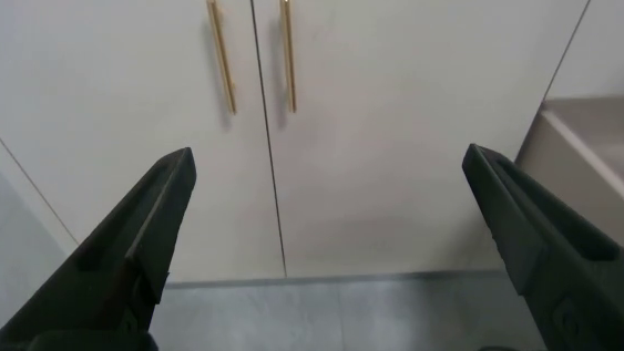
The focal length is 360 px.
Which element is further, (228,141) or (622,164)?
(622,164)

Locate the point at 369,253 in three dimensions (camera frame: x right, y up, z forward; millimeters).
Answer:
(119, -161, 750)

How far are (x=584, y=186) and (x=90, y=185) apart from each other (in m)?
0.715

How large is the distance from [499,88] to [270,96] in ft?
1.039

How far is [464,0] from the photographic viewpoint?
16.47 inches

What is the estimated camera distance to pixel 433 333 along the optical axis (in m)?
0.819

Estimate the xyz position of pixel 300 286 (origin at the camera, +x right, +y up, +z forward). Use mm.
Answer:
(-28, -278, 904)

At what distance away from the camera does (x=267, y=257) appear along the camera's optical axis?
73.5 cm

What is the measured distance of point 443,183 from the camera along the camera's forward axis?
624 millimetres

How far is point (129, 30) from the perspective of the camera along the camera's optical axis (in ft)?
1.332

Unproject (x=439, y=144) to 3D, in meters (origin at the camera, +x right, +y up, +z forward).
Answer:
(0.198, 0.048, 0.565)

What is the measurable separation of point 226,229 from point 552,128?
55.6 cm

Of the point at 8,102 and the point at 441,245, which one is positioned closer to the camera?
the point at 8,102

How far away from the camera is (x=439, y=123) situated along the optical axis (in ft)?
1.762

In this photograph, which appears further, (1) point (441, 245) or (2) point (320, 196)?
(1) point (441, 245)

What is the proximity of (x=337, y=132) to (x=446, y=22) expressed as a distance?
0.199m

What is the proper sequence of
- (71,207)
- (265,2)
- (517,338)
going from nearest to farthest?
(265,2)
(71,207)
(517,338)

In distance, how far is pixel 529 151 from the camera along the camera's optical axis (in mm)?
592

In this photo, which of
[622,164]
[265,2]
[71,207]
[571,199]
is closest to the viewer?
[265,2]

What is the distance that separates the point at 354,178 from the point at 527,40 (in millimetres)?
305

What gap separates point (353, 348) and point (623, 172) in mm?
638

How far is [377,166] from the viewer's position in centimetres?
58.6

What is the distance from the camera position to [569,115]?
0.663 metres
